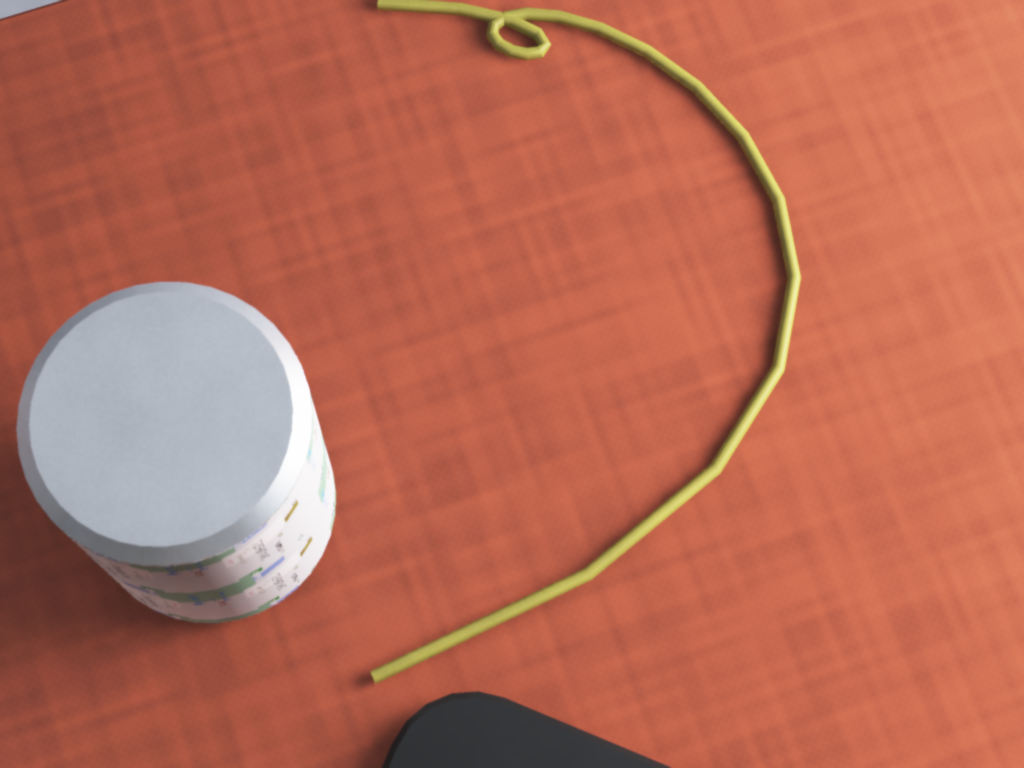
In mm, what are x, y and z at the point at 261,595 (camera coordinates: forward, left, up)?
(540, 72, -61)

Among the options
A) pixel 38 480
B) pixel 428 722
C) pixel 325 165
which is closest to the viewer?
pixel 38 480

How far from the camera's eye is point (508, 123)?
0.61 m

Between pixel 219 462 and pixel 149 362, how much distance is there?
32 mm

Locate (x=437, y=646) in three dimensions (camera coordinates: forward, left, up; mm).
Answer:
(562, 22, -79)

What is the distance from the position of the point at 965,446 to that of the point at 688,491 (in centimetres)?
9.0

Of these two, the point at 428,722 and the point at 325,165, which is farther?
the point at 325,165

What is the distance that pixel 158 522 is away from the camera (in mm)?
462

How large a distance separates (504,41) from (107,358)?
203 millimetres

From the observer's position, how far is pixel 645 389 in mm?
589

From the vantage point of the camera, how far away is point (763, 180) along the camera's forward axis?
1.985 feet

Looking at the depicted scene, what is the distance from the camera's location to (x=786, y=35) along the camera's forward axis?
0.62 metres

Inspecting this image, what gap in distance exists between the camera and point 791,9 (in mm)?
625

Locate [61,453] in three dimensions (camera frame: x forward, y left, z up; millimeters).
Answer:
(466, 112, -17)

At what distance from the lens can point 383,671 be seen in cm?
55.9

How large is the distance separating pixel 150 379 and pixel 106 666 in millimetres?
128

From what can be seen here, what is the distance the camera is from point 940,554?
57.8cm

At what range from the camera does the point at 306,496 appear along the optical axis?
495 millimetres

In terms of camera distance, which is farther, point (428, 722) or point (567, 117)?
point (567, 117)

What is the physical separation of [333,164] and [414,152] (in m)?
0.03

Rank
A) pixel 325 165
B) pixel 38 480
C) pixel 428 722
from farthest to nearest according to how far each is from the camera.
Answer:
pixel 325 165 > pixel 428 722 > pixel 38 480

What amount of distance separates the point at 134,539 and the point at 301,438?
48 mm

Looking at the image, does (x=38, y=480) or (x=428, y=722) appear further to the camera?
(x=428, y=722)
